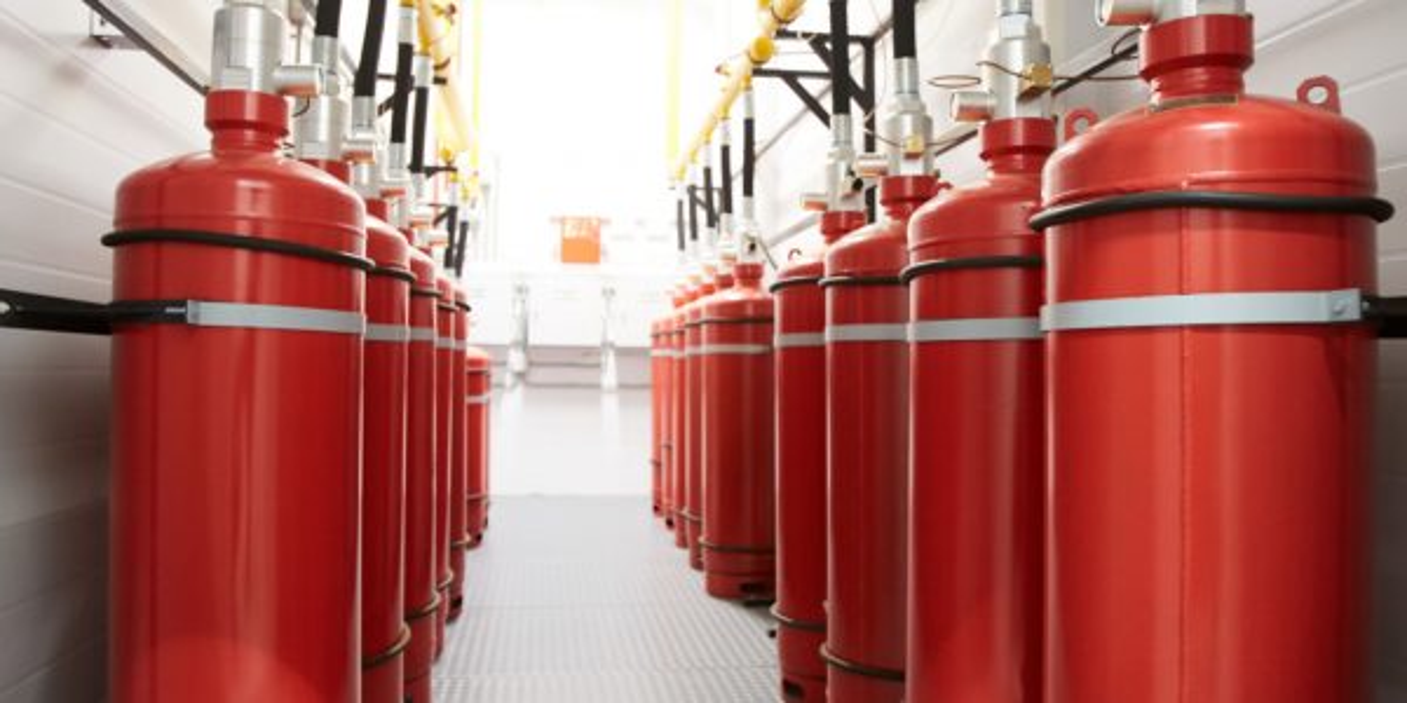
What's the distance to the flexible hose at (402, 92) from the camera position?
It's about 458 cm away.

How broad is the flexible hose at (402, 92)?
Around 4 cm, I'd say.

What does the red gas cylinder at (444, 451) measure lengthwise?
Somewhere around 135 cm.

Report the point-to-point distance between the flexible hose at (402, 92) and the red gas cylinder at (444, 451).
It comes to 127 cm.

